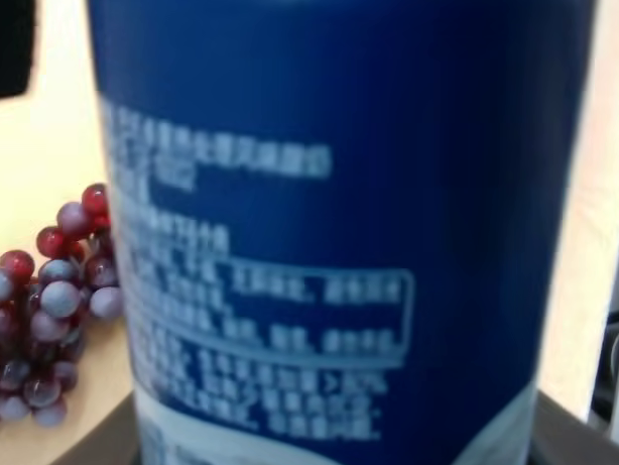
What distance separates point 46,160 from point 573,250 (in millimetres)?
324

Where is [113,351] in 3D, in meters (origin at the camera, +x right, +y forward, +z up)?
(-0.115, 0.363, -0.070)

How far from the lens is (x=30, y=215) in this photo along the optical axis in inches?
15.28

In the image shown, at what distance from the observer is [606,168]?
1.176ft

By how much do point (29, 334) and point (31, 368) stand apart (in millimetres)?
19

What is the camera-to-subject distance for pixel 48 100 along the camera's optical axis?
1.331 feet

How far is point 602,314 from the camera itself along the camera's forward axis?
0.340 m

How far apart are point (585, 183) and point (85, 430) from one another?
1.051ft

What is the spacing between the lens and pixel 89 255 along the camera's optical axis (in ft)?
1.159

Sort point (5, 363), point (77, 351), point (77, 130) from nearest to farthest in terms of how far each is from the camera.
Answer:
point (5, 363)
point (77, 351)
point (77, 130)

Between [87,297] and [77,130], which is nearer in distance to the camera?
[87,297]

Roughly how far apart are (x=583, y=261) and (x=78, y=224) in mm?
280

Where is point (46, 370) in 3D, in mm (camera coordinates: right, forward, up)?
(-141, 333, -74)

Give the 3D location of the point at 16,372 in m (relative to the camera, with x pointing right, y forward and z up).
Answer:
(-0.153, 0.324, -0.073)

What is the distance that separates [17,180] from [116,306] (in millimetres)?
128

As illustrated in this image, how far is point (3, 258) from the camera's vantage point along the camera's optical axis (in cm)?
33.4

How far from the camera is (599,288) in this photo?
0.344m

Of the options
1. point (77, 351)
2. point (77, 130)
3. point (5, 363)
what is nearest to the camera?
point (5, 363)

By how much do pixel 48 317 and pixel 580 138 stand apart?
30.4 cm

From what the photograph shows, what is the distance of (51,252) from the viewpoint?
1.107 ft

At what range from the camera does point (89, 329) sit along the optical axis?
36.7 cm

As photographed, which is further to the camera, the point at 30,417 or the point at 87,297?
the point at 30,417
